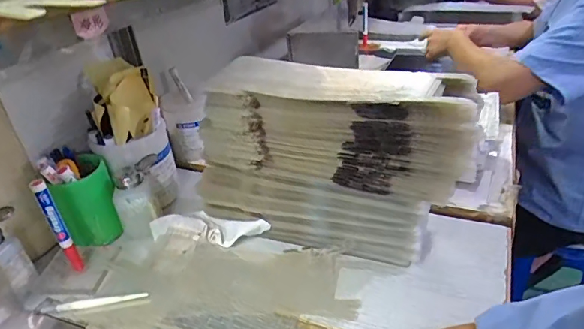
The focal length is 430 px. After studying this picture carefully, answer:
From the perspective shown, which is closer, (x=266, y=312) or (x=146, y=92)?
(x=266, y=312)

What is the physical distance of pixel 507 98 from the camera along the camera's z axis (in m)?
0.854

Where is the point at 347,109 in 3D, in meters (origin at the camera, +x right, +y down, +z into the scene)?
(0.062, -0.061, 0.468)

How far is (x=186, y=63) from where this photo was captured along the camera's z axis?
1.130 m

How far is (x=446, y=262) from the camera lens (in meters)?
0.550

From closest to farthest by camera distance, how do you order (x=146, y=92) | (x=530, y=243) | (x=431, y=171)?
(x=431, y=171) < (x=146, y=92) < (x=530, y=243)

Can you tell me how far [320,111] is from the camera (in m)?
0.489

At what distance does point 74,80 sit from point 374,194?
0.491 meters

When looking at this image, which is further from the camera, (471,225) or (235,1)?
(235,1)

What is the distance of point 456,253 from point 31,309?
0.564 meters

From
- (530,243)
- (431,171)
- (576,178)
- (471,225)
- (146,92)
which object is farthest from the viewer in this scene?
(530,243)

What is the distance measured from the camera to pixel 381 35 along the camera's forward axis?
4.918ft

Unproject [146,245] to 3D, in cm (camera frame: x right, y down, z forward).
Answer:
(-21.5, 12.1, 63.0)

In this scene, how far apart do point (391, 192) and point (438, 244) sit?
0.459 feet

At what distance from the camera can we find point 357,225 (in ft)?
1.822

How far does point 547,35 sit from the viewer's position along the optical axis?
2.670 ft

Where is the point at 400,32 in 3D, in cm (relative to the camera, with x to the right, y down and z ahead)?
(38.1, -46.3, 149.3)

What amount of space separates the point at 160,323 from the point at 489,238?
44.5 cm

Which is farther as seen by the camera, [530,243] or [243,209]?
[530,243]

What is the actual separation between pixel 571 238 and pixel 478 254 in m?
0.655

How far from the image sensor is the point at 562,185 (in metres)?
0.967

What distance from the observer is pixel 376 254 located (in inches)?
21.98

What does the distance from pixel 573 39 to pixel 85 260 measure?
932mm
